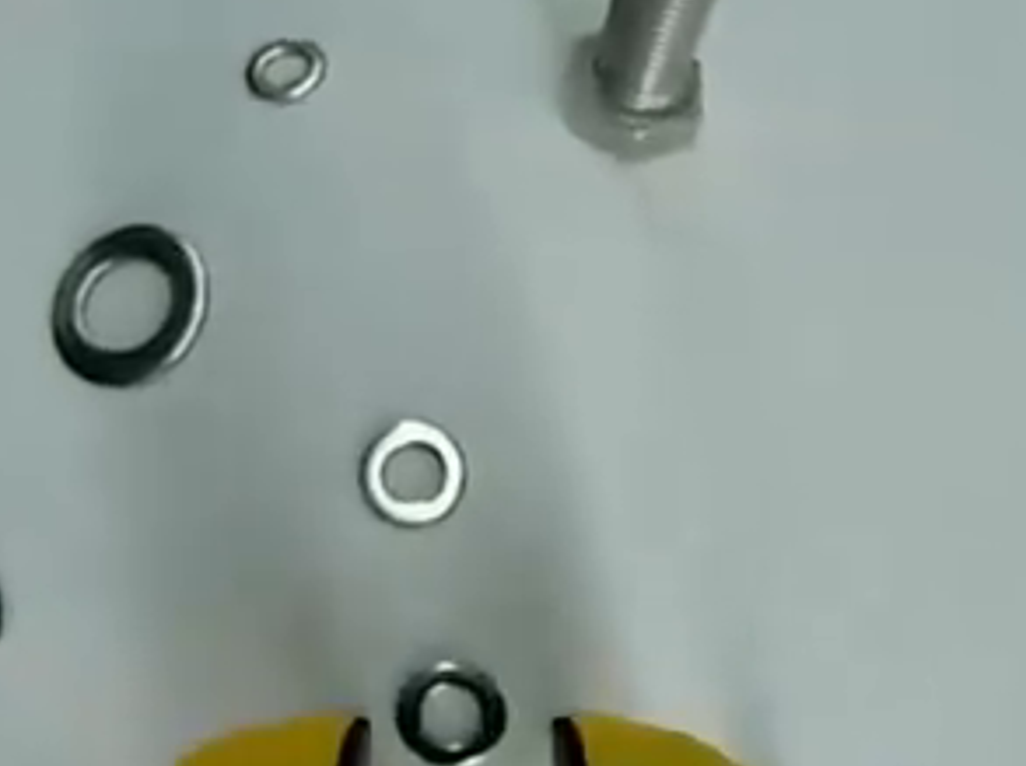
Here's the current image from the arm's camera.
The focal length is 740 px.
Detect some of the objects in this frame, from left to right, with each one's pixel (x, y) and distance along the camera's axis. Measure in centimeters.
- black rubber ring: [187, 281], 14.6 cm
- metal washer: [260, 75], 16.2 cm
- metal washer: [407, 435], 13.7 cm

